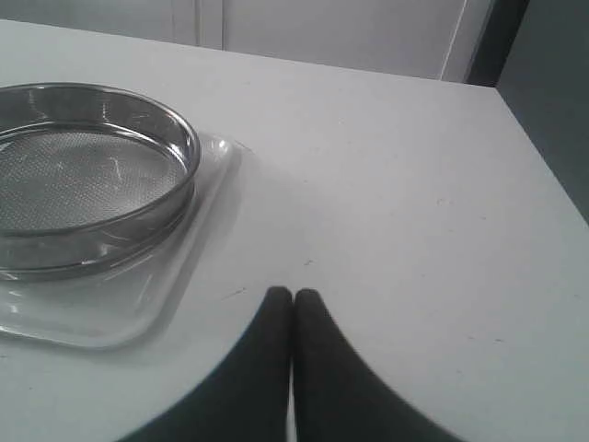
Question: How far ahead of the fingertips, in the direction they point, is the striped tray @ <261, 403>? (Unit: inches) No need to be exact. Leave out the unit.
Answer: no striped tray visible

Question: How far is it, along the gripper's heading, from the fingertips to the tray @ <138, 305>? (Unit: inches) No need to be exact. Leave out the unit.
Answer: 6

